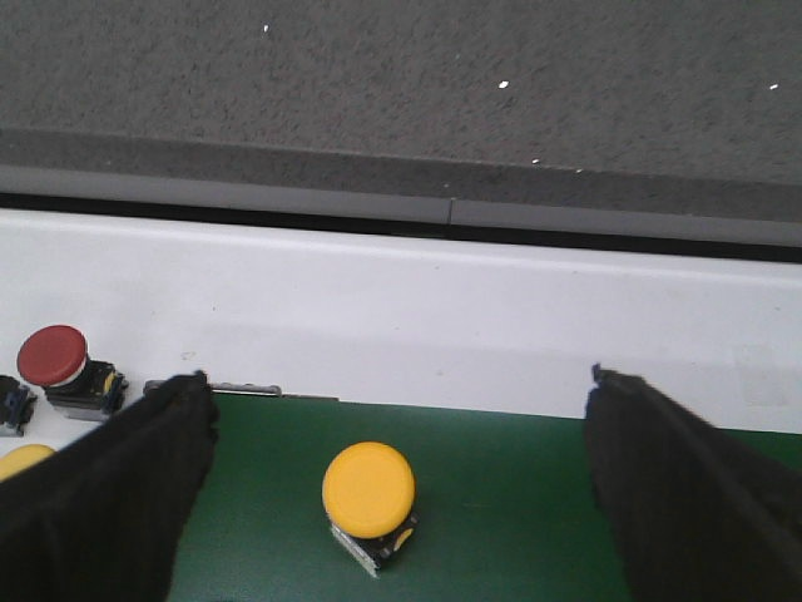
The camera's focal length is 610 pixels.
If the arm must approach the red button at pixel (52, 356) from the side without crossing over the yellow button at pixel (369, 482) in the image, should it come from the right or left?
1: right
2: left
2
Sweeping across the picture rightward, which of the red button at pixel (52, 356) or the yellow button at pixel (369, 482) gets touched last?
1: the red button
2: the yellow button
2
